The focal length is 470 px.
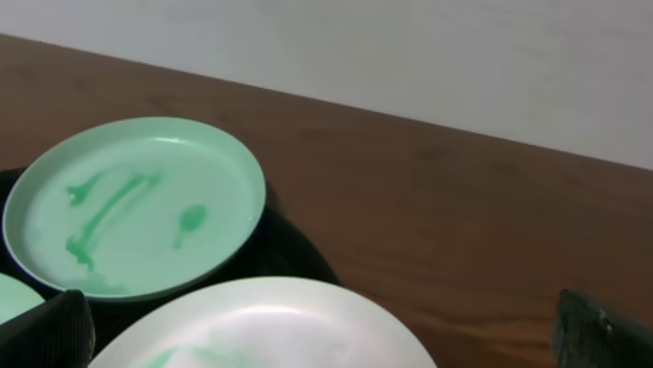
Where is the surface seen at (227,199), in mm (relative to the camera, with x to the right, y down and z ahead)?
(-77, 11, 361)

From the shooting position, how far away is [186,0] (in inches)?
23.15

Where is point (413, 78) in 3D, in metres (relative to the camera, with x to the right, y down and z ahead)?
(0.107, -0.130, 0.572)

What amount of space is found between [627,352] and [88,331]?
9.9 centimetres

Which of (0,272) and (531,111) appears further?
(531,111)

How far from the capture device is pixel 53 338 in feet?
0.273

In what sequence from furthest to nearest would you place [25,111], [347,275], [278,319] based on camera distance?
[25,111] → [347,275] → [278,319]

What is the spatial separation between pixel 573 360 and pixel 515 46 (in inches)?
19.93

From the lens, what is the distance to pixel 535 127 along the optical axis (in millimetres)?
567

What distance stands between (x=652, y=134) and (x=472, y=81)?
0.212m

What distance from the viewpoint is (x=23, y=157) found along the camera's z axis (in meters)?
0.414

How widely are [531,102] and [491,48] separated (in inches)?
3.26

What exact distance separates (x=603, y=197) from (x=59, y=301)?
1.732 feet

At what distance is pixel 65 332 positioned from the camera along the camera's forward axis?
0.285 feet

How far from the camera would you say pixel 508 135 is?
0.581 metres

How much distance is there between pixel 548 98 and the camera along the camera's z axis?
1.798 feet

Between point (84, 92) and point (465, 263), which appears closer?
point (465, 263)

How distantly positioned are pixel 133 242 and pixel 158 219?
26mm

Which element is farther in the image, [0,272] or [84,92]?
[84,92]

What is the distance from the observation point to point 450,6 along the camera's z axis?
0.524 m

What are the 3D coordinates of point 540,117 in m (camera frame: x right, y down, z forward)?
(0.255, -0.080, 0.560)

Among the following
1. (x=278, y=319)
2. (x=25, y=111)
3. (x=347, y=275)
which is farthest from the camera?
(x=25, y=111)

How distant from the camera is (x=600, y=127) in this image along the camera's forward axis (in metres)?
0.550
